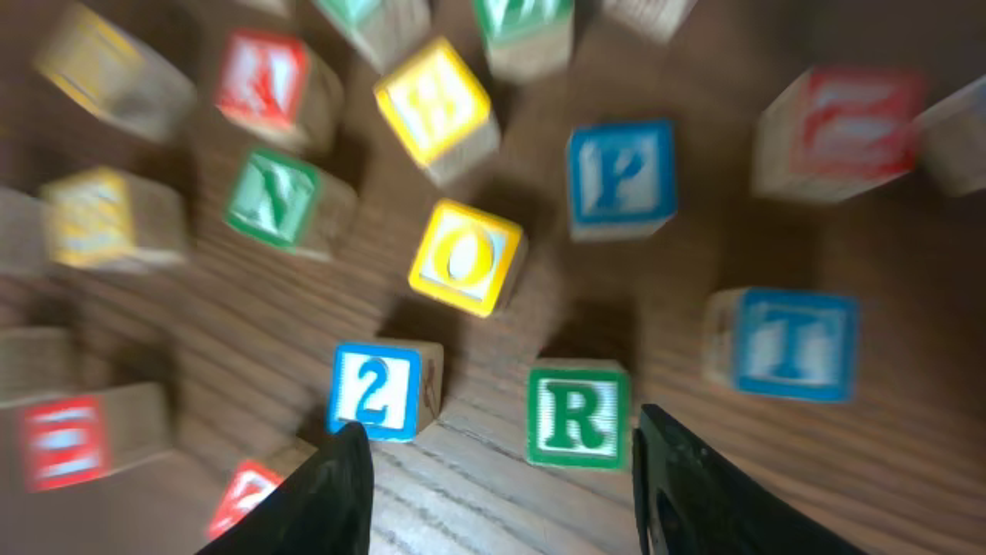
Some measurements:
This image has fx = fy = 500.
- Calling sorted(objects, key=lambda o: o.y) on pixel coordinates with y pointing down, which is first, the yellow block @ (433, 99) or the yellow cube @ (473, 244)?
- The yellow block.
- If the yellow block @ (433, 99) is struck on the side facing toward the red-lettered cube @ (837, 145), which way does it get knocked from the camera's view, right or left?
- Left.
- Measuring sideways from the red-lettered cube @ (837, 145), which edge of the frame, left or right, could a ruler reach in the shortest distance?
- Right.
